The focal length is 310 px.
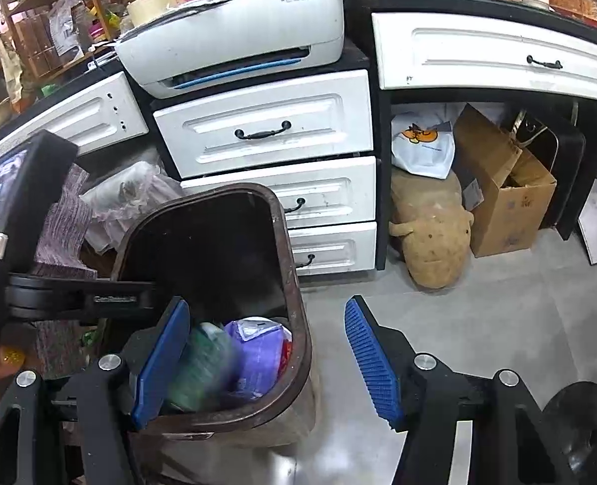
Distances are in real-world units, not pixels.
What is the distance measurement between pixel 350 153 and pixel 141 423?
62.3 cm

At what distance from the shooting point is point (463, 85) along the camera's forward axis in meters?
0.483

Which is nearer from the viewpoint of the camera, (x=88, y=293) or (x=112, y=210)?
(x=88, y=293)

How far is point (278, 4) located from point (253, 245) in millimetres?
376

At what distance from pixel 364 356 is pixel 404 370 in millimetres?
23

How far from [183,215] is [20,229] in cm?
30.9

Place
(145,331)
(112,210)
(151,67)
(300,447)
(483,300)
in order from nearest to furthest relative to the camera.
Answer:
(145,331), (151,67), (300,447), (112,210), (483,300)

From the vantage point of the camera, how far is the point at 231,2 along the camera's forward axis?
0.357 meters

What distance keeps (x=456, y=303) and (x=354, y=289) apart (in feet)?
1.019

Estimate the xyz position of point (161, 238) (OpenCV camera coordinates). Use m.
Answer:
(-0.195, -0.005, 0.408)

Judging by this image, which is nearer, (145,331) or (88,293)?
(145,331)

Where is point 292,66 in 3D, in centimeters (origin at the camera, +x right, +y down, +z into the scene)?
(-0.5, -30.4, 47.2)

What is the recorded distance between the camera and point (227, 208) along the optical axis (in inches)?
16.05

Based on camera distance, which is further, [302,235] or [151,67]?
[302,235]

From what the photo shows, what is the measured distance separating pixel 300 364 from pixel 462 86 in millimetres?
575

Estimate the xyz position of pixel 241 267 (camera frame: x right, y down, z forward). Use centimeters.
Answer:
(-9.0, 4.0, 47.9)

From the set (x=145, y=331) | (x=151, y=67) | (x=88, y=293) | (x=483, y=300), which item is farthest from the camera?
(x=483, y=300)

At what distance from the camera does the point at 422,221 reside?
737mm

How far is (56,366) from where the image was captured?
0.224 metres

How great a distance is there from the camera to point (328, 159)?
627 mm

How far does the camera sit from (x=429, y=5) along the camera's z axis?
0.376m

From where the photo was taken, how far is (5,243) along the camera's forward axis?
92 mm

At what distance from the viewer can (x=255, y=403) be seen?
20.0 cm
